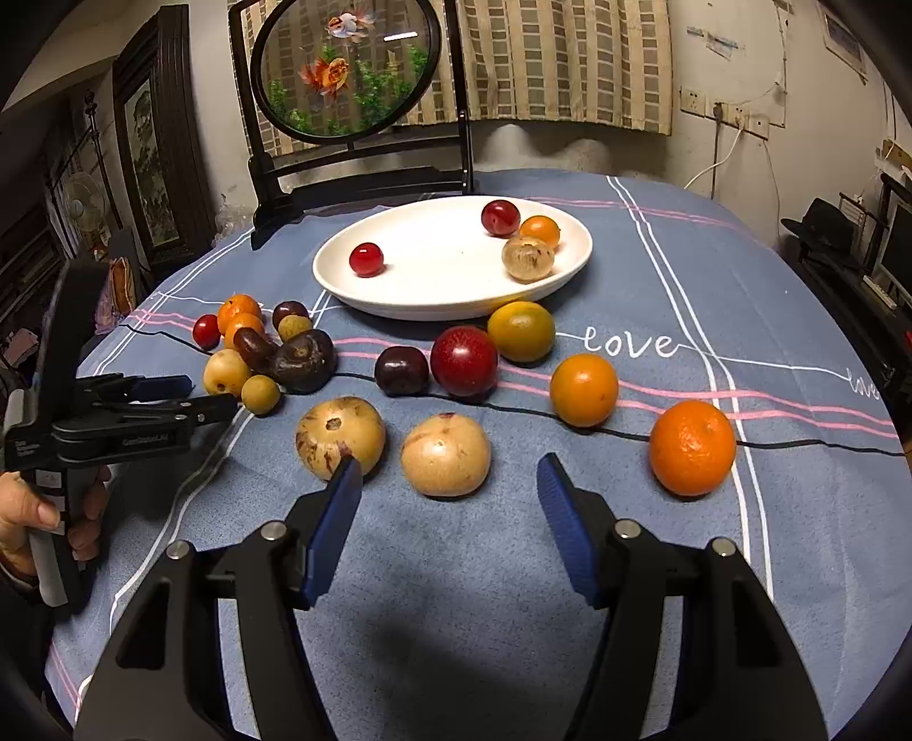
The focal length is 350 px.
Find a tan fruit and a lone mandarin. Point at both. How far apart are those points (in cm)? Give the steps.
Tan fruit: at (446, 455), depth ≈ 14.5 cm
Lone mandarin: at (693, 448), depth ≈ 12.2 cm
Offset across the image ≈ 10.6 cm
Depth offset = 14.5 − 12.2 = 2.3 cm
Distance = √(offset across the image² + depth offset²) = √(10.6² + 2.3²) = 10.8 cm
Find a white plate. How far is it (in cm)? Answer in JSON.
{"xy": [422, 302], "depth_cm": 21.5}
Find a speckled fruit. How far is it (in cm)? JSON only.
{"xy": [341, 436], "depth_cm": 15.5}
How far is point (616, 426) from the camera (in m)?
0.174
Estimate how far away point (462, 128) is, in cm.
38.4
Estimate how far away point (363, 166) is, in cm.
106.0
